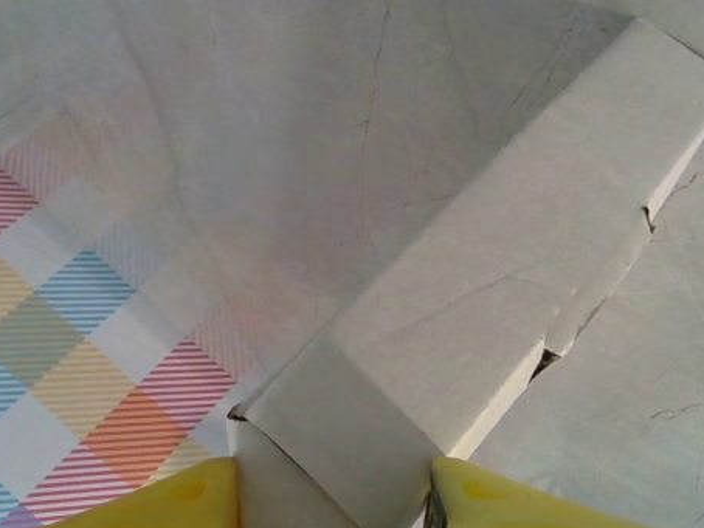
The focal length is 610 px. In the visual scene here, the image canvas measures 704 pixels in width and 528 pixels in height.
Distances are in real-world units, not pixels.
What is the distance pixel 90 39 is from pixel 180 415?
1.696 feet

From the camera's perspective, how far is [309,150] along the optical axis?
0.270m

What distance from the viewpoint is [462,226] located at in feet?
0.381

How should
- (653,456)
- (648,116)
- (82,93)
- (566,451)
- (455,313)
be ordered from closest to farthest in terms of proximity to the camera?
1. (455,313)
2. (648,116)
3. (653,456)
4. (566,451)
5. (82,93)

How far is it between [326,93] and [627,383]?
0.164m

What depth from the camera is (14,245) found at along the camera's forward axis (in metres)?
0.750

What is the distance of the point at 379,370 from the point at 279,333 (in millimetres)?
384

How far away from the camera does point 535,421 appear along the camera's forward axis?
1.033 feet

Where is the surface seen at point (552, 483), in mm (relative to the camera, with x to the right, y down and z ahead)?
(115, 126, 353)

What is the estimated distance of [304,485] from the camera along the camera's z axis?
0.305ft

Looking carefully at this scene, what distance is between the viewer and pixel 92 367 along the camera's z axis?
2.381 ft

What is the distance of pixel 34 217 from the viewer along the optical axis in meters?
0.768

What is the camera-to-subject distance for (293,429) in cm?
9.6

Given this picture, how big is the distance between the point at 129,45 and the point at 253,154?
8.6cm

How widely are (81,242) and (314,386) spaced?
76.0 cm

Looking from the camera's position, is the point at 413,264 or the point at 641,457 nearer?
the point at 413,264

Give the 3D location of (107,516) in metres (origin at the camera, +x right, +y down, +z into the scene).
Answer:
(-0.029, 0.030, 0.071)

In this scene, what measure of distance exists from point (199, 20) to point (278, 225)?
0.404 ft

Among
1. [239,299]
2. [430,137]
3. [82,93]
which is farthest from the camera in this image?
[239,299]

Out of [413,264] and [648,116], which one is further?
[648,116]

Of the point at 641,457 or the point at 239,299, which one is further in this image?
the point at 239,299

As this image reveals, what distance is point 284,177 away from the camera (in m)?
0.302

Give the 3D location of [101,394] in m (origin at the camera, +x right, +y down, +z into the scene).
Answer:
(-0.301, 0.157, 0.719)
